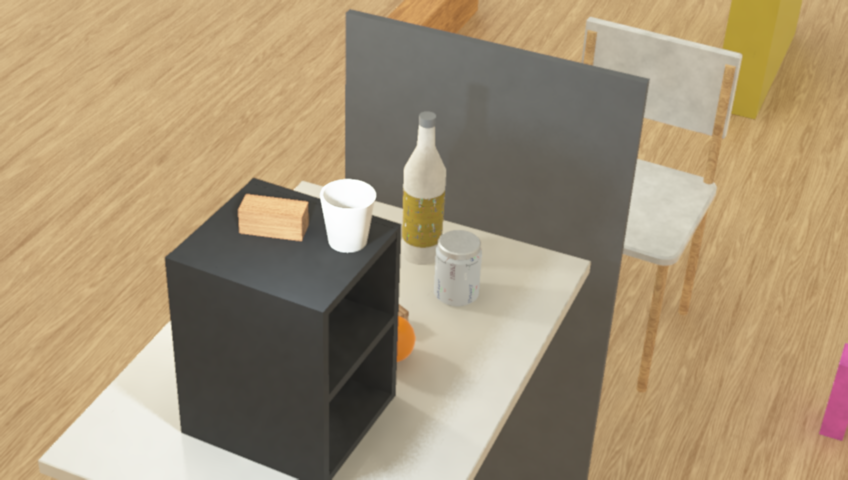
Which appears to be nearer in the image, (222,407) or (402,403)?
(222,407)

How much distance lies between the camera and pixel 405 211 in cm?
246.3

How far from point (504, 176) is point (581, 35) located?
2694mm

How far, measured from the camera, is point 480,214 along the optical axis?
2.869 meters

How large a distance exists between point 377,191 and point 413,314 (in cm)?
61.4

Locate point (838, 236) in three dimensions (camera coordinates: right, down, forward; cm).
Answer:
(132.4, -1.1, 428.9)

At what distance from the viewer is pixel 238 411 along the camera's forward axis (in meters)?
2.035

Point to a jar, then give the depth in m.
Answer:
(457, 268), 2.358 m

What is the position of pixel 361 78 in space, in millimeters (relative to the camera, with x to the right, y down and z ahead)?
(-131, -337, 2804)

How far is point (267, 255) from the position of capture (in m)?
1.939

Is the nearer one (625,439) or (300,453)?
(300,453)

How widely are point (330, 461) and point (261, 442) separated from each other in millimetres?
111

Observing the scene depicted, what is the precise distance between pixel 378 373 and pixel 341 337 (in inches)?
6.24

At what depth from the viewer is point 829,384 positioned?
3710 millimetres

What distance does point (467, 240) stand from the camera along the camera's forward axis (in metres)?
2.377

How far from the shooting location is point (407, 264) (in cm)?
251.1

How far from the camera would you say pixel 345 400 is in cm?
218.2

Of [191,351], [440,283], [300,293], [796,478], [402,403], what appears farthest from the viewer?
[796,478]

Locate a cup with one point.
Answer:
[347, 213]
